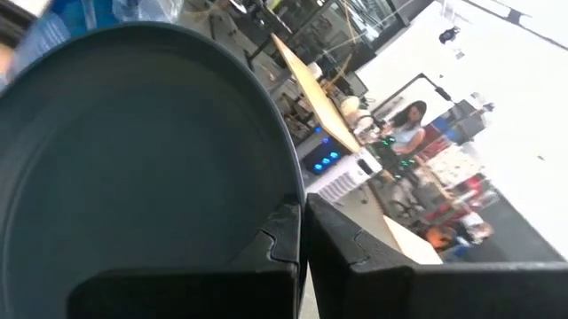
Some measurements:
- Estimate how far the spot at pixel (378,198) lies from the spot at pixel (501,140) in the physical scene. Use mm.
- Best guess: 1861 millimeters.
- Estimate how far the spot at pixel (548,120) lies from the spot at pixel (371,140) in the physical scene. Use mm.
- Best guess: 2329 millimeters.
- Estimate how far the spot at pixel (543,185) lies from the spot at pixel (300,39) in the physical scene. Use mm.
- Best guess: 3625 millimeters.
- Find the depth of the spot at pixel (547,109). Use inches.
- 139.3 inches.
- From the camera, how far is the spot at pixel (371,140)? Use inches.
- It's about 125.9 inches away.
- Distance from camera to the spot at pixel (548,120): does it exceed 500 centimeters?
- no
